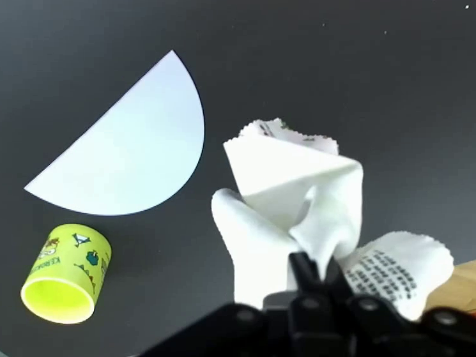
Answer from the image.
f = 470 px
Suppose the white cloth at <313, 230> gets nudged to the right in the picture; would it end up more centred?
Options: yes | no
no
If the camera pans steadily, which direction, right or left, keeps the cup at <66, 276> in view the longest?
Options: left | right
left
